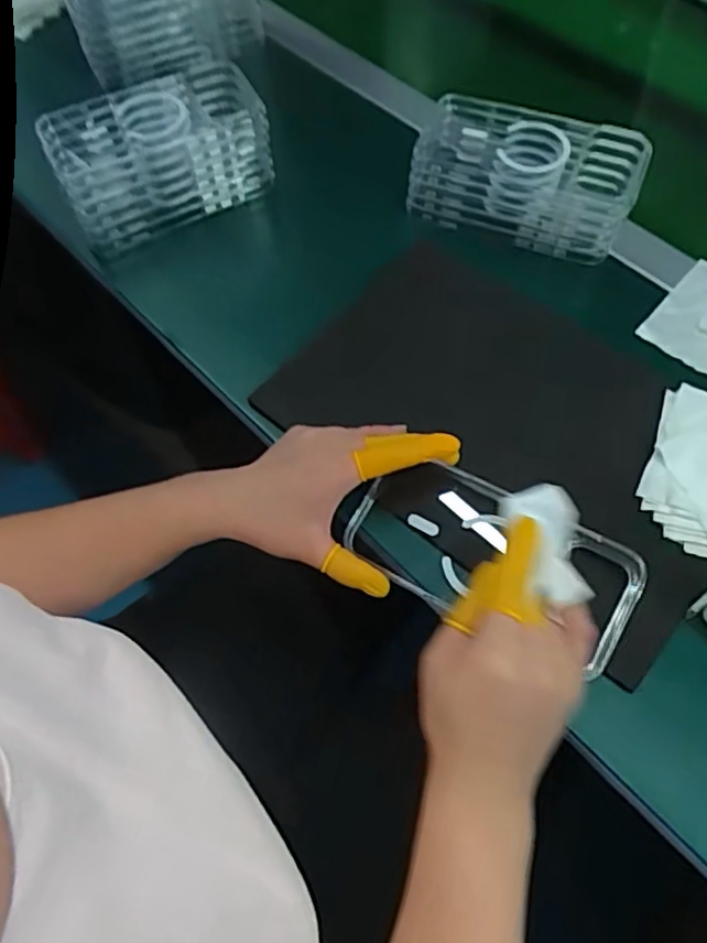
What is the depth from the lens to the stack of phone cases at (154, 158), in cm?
54.7
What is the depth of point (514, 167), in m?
0.51
